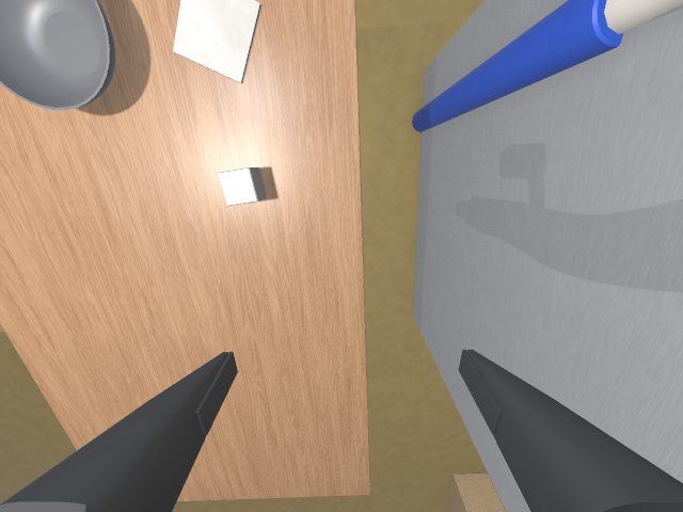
Q: Length of the straight line joining the block at [242, 186] and the tile at [217, 34], in centimeters?
A: about 19.2cm
Q: Find the distance between the surface at [336, 388] and the camera. Report lengths in centimeters.
A: about 53.0cm
Q: is the block at [242, 186] further away than 60cm from cam
A: no
Q: distance from camera to the tile at [217, 34], in centimeters?
A: about 32.4cm
Q: From where the camera is, is the bowl at [56, 51] the more distant one compared to the surface at [147, 332]?
A: no
Q: I'm wondering how far the surface at [336, 388] is from the bowl at [56, 51]. Report lengths in centimeters.
A: about 69.1cm
